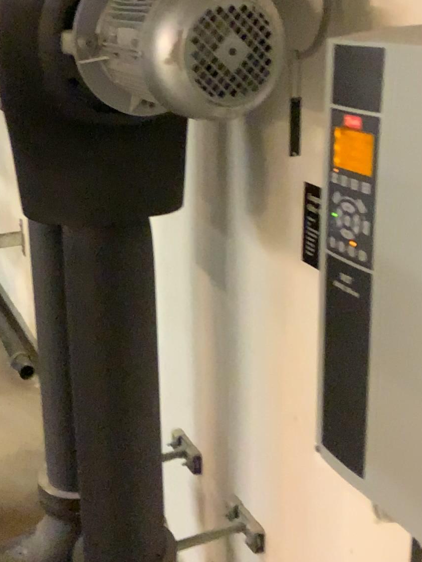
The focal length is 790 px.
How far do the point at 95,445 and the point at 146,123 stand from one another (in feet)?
1.92

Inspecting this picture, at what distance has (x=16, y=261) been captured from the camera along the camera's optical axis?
3446mm

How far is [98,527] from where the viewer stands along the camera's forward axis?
4.72ft

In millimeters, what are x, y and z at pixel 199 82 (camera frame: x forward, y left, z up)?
(827, 12, 210)

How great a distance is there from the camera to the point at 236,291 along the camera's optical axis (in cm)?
151

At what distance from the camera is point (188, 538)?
162 cm

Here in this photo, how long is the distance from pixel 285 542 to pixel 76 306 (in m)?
0.59

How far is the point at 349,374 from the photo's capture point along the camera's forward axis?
754 mm

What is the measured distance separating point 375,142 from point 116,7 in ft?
1.41

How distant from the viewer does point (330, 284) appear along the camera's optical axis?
0.74 m

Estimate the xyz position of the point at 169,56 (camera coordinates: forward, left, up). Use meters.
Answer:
(0.80, 0.04, 0.23)

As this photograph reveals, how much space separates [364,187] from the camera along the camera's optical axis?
0.67 metres

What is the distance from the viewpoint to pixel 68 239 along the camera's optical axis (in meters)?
1.22

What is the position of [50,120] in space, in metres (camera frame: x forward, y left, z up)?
(1.11, 0.23, 0.23)

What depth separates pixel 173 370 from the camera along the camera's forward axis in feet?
6.16
